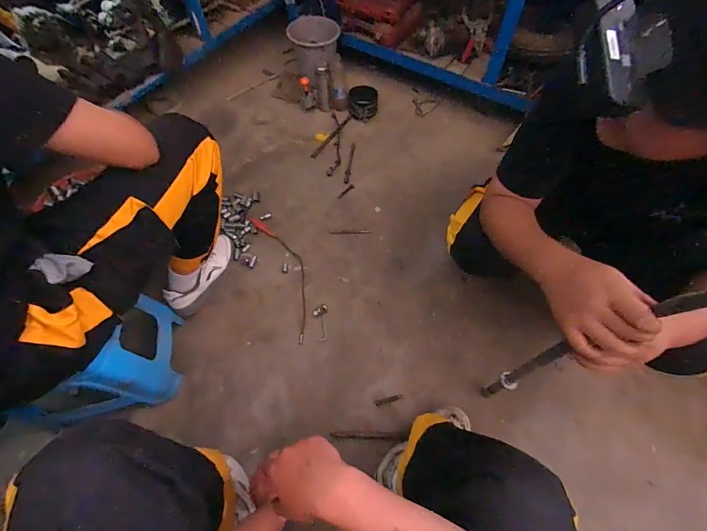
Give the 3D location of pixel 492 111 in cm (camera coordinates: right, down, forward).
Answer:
(57.2, -63.3, 134.8)

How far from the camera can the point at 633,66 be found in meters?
0.28

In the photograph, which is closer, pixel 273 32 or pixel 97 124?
pixel 97 124

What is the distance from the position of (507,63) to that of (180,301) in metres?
1.44

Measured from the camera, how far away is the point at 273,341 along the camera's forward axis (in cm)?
99.6

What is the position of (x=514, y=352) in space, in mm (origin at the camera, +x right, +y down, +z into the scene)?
(427, 231, 874)

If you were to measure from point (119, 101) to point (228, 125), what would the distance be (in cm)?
41.2

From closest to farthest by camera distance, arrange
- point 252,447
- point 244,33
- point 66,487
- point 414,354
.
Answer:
point 66,487, point 252,447, point 414,354, point 244,33

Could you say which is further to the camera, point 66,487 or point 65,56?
point 65,56

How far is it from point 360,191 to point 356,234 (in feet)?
0.67

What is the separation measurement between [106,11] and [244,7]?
1.973ft

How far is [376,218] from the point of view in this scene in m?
1.22

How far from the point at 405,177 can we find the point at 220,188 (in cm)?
74.9

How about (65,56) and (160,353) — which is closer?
(160,353)

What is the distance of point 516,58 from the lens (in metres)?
1.22

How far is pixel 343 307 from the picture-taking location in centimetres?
101.5

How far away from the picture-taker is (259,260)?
1122mm

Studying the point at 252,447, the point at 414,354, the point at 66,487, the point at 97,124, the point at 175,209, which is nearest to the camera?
the point at 66,487

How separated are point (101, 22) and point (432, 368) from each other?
2015 millimetres

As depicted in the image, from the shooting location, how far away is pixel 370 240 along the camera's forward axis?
1176 millimetres

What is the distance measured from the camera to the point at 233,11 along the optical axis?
5.067ft

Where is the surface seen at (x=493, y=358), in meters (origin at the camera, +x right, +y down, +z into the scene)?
(0.386, 0.257, 0.906)

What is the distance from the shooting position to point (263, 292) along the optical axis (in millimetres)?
1067
